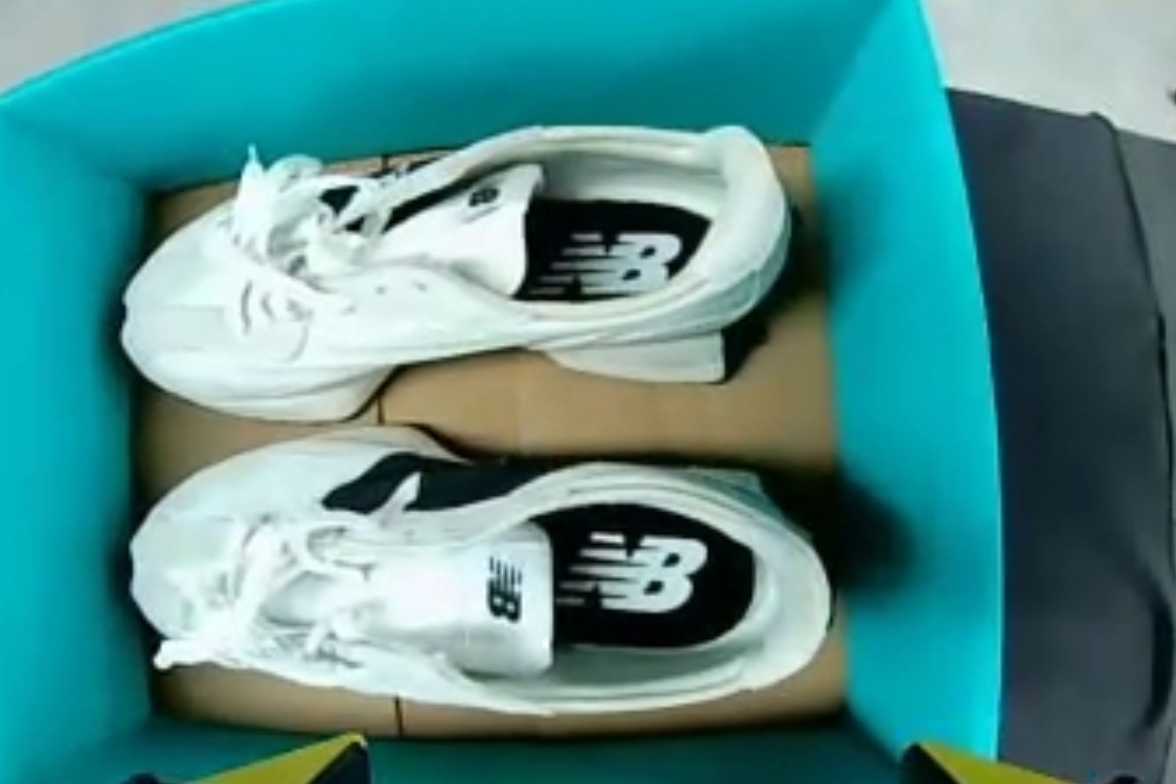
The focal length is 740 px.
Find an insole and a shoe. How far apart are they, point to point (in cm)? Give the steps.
Insole: at (642, 575), depth ~ 28.1 cm
Shoe: at (369, 565), depth ~ 24.4 cm
Offset in the image plane ~ 9.6 cm
Depth offset = 28.1 - 24.4 = 3.7 cm
Distance = sqrt(offset in the image plane**2 + depth offset**2) = sqrt(9.6**2 + 3.7**2) = 10.3 cm
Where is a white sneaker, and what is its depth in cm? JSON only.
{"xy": [603, 250], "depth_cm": 28.6}
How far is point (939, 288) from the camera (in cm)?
21.5
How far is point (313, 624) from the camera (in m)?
0.242
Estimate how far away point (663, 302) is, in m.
0.236
